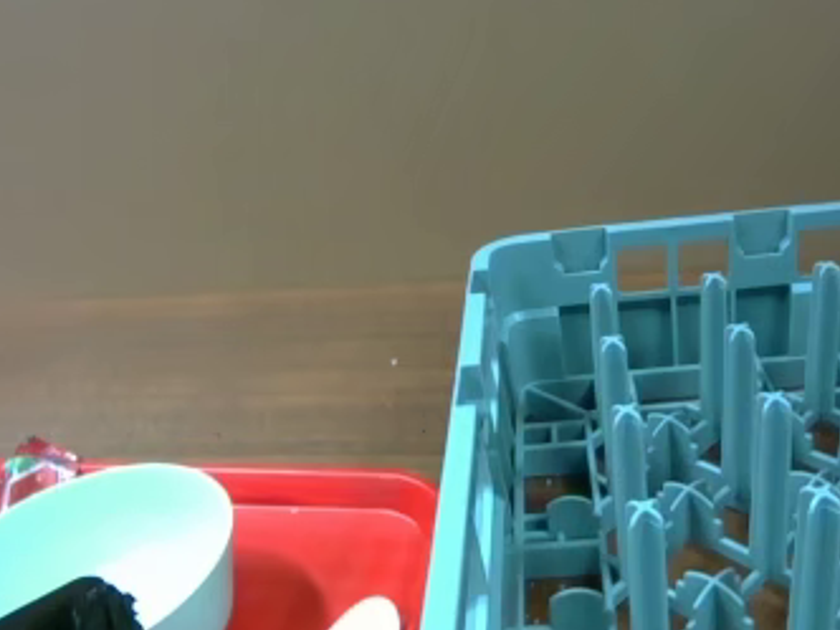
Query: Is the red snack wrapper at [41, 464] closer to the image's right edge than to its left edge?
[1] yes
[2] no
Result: [2]
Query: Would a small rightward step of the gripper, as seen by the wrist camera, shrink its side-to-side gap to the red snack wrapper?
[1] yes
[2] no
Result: [2]
